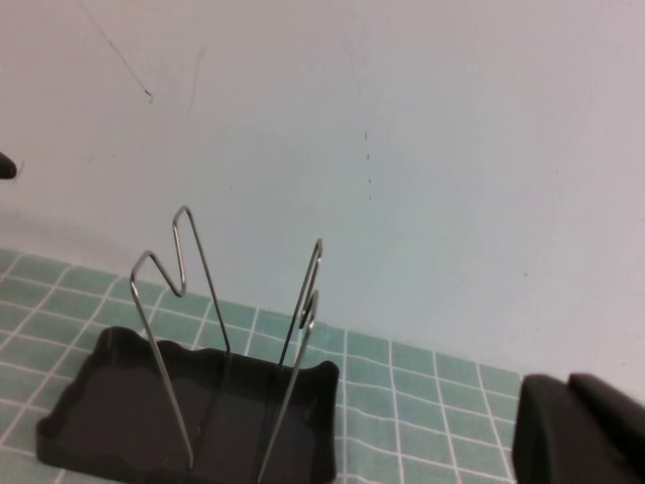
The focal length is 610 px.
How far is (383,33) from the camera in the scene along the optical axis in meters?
0.50

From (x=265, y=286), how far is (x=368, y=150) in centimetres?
18.1

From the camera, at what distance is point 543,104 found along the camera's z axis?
0.52m

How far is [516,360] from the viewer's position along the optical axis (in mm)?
655

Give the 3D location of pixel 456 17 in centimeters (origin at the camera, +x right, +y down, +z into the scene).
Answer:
(10.7, -18.8, 48.8)

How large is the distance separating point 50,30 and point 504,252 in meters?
0.45

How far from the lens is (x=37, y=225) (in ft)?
2.01

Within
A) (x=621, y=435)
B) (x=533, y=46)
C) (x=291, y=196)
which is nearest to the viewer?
(x=621, y=435)

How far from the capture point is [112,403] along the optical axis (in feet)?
1.54

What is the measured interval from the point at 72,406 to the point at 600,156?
1.568ft

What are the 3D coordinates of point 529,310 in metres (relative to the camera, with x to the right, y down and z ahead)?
(0.212, 0.056, 0.623)

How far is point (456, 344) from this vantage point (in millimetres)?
650

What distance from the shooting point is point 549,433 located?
0.09 meters

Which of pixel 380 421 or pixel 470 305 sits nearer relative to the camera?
pixel 380 421

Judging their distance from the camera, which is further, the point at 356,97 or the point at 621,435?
the point at 356,97

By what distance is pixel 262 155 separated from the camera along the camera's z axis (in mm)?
561

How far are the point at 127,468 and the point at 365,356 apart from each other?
26.6cm

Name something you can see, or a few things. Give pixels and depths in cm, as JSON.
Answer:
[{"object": "rack", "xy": [121, 403], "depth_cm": 47.2}]
